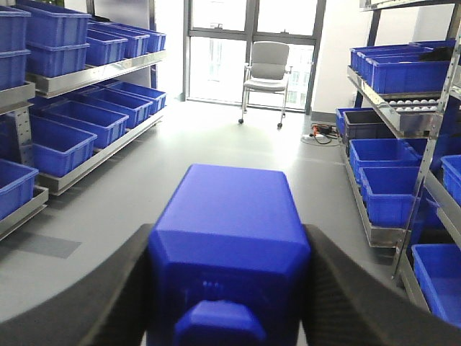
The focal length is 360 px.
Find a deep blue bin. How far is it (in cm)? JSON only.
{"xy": [227, 241], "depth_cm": 9.2}
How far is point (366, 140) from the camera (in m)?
2.39
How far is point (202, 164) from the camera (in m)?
0.15
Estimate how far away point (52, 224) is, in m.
1.94
